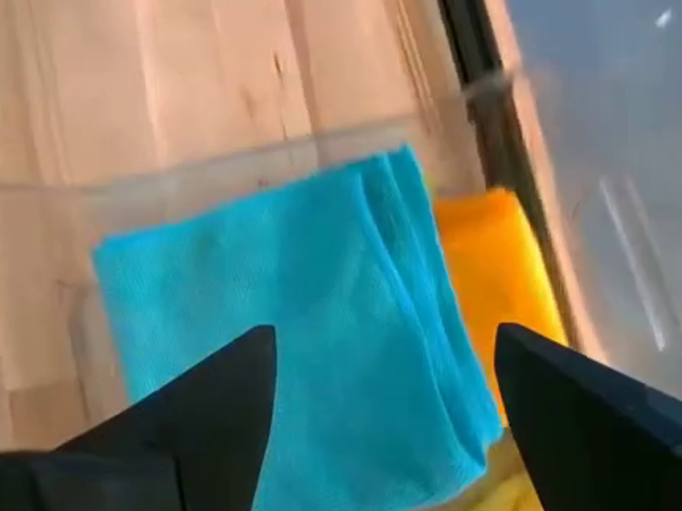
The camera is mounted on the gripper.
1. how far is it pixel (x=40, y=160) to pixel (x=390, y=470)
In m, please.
0.237 m
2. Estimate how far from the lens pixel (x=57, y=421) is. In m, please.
0.250 m
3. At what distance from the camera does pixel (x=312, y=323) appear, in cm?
21.5 cm
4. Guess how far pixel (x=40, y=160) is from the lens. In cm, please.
27.3 cm
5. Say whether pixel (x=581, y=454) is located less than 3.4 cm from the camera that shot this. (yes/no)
no
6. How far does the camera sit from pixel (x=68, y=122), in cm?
27.9 cm
